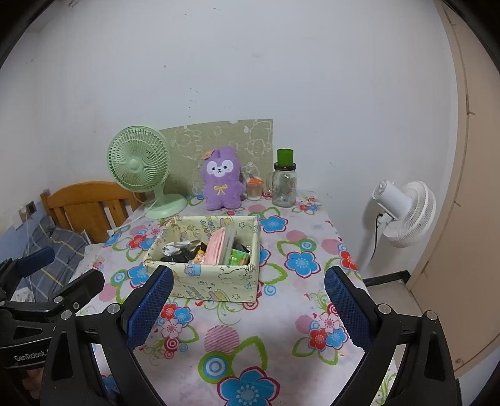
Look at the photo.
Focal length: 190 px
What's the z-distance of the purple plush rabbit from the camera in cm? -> 61.2
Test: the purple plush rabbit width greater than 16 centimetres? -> no
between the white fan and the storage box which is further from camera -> white fan
